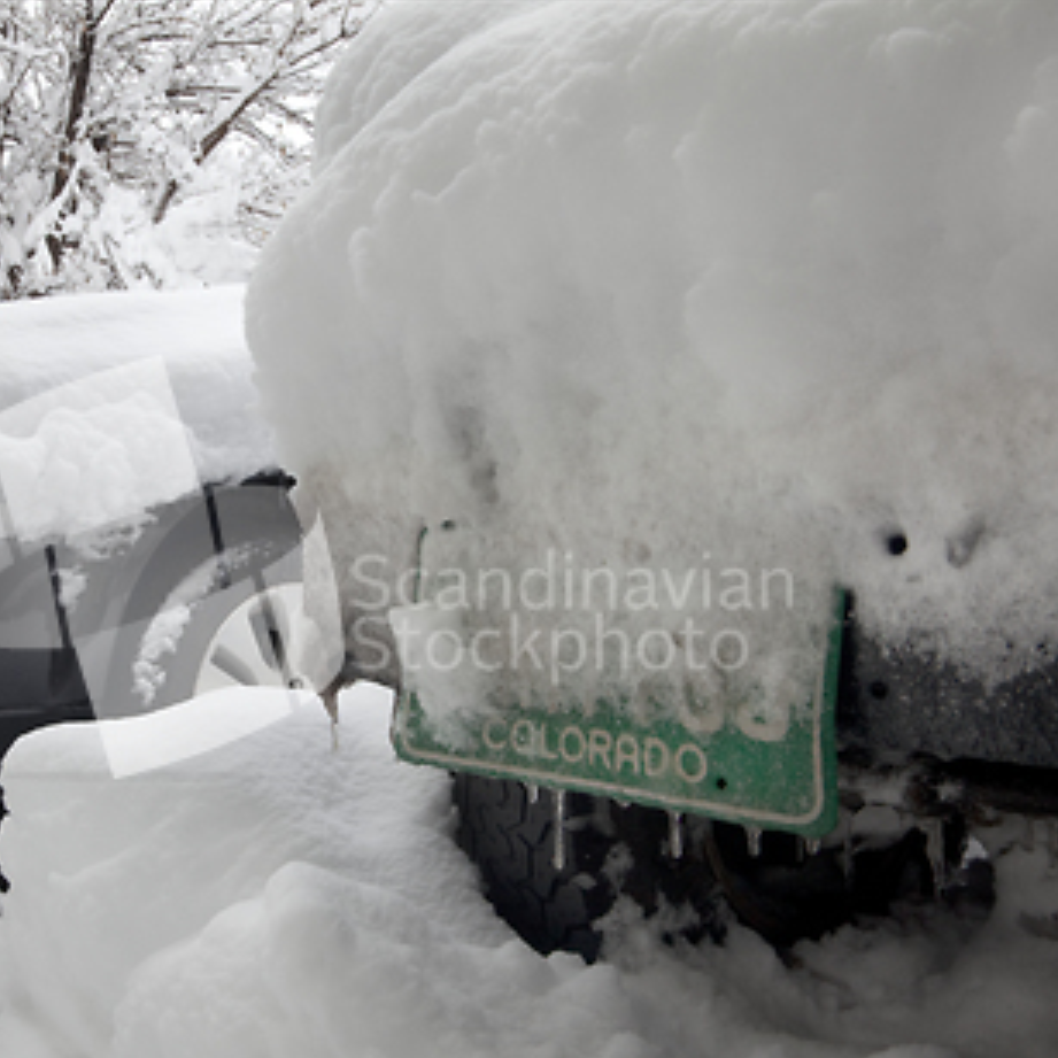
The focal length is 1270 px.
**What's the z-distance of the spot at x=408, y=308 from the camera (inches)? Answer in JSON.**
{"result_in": 37.3}

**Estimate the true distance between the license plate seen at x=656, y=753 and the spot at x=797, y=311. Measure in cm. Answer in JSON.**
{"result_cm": 30.2}

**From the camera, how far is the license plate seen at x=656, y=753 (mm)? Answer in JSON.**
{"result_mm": 855}

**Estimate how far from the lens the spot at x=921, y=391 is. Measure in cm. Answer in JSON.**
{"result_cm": 72.0}

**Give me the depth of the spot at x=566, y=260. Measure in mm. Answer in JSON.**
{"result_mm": 853}

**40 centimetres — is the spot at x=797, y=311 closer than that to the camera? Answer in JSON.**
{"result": false}

